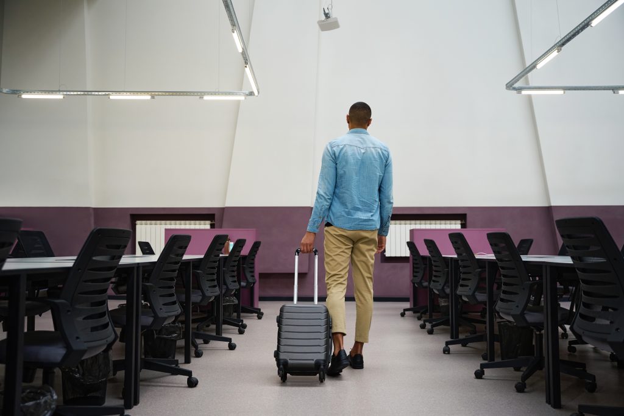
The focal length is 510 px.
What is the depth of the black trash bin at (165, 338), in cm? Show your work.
Opposite edges: (143, 337), (181, 337)
True span ≈ 26.9 cm
Span in the image = 181 - 143 = 38 px
Distance = focal length × true span / span in the image = 510 × 26.9 / 38 = 361.0 cm
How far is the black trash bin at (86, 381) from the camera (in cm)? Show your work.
Opposite edges: (101, 352), (101, 405)
True span ≈ 26.9 cm
Span in the image = 405 - 352 = 53 px
Distance = focal length × true span / span in the image = 510 × 26.9 / 53 = 258.8 cm
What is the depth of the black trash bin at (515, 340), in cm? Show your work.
Opposite edges: (505, 321), (505, 359)
True span ≈ 27.2 cm
Span in the image = 359 - 321 = 38 px
Distance = focal length × true span / span in the image = 510 × 27.2 / 38 = 365.1 cm
